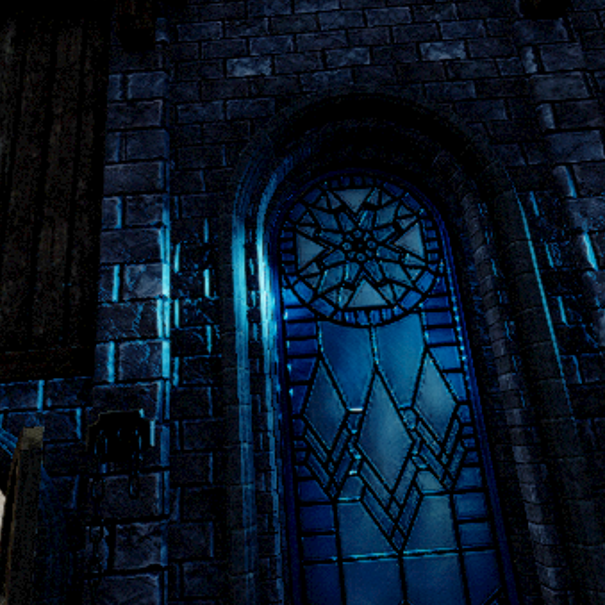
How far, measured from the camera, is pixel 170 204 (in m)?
3.74

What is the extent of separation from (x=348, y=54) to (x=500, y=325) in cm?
220

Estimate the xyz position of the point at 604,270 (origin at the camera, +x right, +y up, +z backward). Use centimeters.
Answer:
(185, 22, -354)

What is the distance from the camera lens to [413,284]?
4.01 metres

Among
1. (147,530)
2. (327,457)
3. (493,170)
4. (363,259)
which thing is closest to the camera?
(147,530)

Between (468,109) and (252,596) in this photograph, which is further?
(468,109)

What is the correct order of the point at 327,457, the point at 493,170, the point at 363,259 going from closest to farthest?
the point at 493,170 < the point at 327,457 < the point at 363,259

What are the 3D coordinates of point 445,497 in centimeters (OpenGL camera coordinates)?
(87, -116, -368)

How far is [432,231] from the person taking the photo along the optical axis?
4.11 meters

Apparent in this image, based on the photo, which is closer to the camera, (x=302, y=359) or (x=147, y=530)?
(x=147, y=530)

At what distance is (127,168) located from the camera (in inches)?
147

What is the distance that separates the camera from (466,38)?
13.3ft

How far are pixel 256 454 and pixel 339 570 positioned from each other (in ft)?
3.01

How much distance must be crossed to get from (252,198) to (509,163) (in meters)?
1.75

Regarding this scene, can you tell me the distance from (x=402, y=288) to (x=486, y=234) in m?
0.69

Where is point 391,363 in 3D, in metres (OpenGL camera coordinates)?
(0.59, -0.38, -3.88)

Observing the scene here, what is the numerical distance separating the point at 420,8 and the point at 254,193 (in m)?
2.00

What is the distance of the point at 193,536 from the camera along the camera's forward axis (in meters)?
3.26

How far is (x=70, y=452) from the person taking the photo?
3459 millimetres

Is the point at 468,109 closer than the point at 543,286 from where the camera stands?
No

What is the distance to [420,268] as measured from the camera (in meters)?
4.04

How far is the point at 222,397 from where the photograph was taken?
327 cm

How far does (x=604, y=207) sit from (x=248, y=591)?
305 cm
